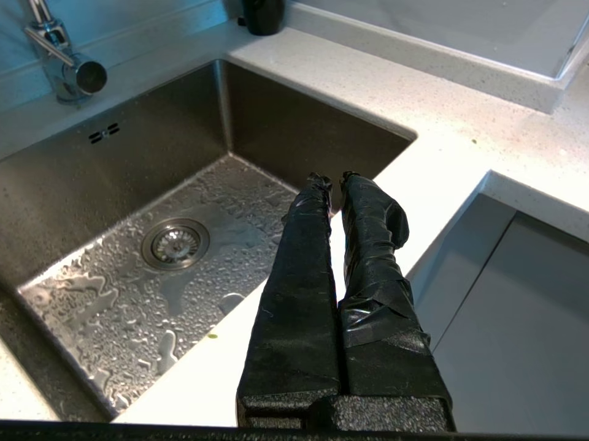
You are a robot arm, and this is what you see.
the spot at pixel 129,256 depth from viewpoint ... 0.647 meters.
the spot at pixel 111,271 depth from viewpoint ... 0.627 meters.
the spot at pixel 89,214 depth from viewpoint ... 0.636 meters.
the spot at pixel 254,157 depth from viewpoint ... 0.787 meters.
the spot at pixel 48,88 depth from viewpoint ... 0.597 meters.
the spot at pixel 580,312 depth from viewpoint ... 0.539 meters.
